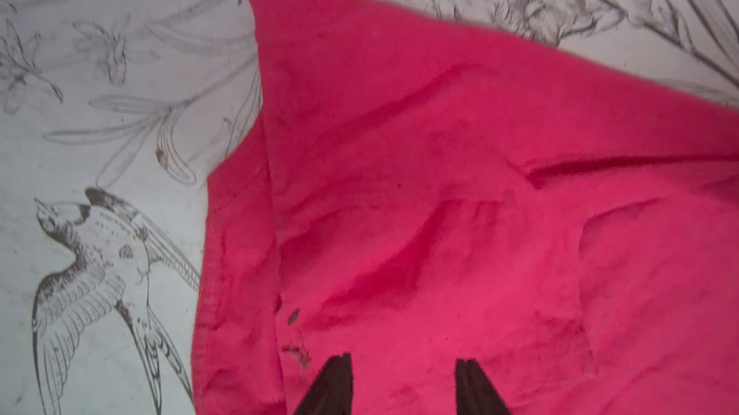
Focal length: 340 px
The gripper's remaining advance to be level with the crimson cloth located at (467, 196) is 13.5 cm.
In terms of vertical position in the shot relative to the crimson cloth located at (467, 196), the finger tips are further down.
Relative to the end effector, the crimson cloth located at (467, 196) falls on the right.
